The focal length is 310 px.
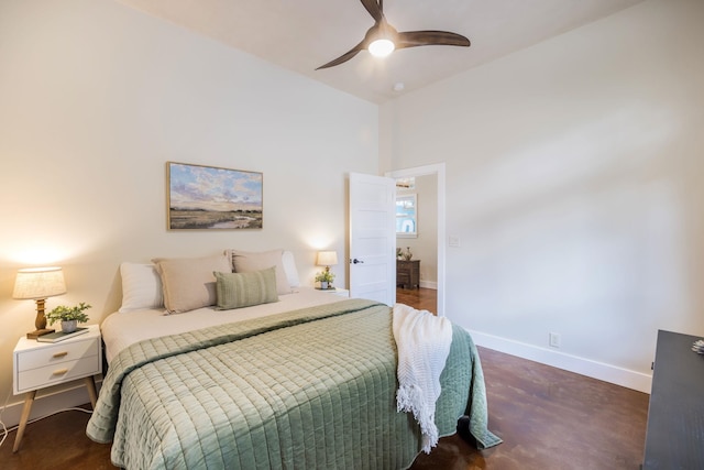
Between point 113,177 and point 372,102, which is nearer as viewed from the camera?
point 113,177

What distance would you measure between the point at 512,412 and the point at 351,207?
2596 millimetres

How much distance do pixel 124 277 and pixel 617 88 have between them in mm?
4219

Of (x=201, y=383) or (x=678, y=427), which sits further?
(x=201, y=383)

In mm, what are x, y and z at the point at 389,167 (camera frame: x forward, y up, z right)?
(4395, 939, 531)

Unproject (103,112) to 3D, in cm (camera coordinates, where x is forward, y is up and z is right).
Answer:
(246, 95, -194)

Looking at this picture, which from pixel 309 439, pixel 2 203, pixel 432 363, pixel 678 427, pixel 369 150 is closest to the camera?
pixel 678 427

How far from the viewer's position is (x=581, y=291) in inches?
110

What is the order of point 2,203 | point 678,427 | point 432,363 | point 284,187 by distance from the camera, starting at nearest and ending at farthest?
point 678,427 → point 432,363 → point 2,203 → point 284,187

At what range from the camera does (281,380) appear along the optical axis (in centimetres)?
127

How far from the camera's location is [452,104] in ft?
12.1

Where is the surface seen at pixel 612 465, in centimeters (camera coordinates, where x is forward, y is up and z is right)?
(172, -126, 142)

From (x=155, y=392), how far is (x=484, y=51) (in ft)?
12.3

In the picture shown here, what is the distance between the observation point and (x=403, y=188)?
7.33 meters

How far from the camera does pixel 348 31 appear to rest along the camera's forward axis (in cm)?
279

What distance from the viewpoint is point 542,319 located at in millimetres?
3035

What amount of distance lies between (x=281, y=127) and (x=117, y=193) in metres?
1.71

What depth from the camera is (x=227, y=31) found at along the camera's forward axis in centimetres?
285

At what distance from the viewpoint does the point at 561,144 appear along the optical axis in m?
2.88

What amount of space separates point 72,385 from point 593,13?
16.5ft

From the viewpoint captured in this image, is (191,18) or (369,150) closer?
(191,18)

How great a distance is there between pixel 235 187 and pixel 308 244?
1.08 meters

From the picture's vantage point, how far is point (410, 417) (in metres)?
1.58
